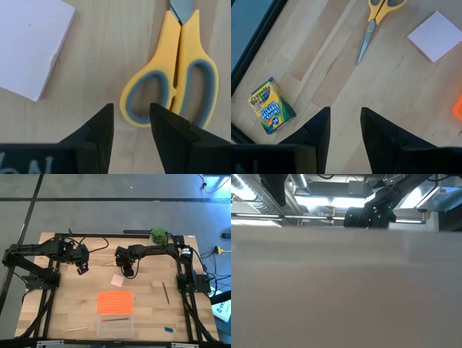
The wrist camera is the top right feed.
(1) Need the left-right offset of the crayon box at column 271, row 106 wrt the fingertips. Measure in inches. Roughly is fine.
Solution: 6 to the left
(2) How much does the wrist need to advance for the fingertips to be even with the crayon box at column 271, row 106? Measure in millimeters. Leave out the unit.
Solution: 217
